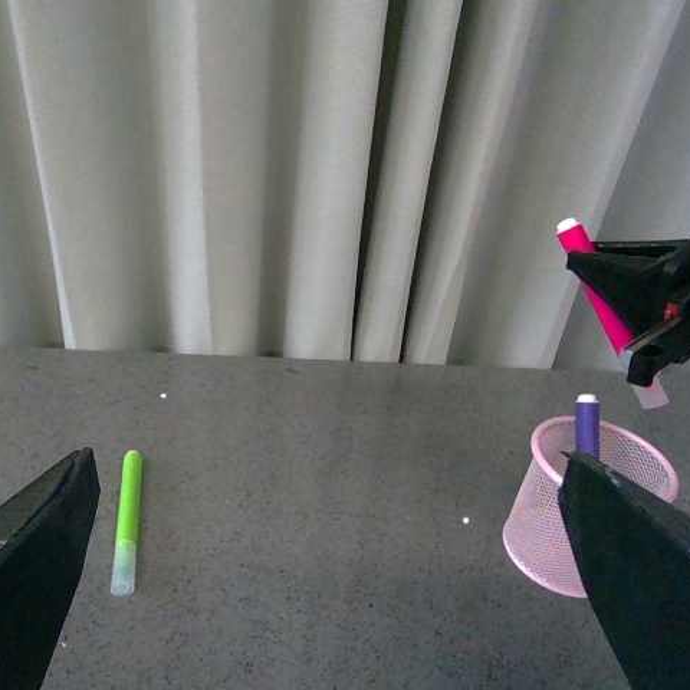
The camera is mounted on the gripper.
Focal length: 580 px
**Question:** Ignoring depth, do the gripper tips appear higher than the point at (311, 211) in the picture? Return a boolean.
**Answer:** False.

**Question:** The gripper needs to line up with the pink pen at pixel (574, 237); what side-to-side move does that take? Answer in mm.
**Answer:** My estimate is 173 mm right.

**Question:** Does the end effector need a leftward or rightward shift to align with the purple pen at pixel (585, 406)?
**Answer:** The answer is right.

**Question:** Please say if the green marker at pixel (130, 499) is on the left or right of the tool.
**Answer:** left

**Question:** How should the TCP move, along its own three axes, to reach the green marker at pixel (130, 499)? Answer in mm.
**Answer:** Move the gripper 120 mm left, 256 mm down and 256 mm forward.

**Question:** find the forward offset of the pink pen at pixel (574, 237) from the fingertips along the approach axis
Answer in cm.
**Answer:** Something like 25.3 cm.

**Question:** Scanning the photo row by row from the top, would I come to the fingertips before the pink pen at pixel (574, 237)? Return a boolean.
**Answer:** False.

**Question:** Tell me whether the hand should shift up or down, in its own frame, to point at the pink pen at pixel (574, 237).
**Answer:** For pointing at the pink pen at pixel (574, 237), the required vertical shift in gripper coordinates is down.

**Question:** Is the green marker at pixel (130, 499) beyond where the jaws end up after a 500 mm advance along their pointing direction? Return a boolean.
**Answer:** False

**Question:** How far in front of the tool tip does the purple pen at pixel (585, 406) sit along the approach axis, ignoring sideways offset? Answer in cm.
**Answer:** Still 24.9 cm.

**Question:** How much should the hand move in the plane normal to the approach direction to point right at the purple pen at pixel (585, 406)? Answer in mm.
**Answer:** The sideways and vertical offset from the gripper's axis to the purple pen at pixel (585, 406) is 211 mm right and 162 mm down.

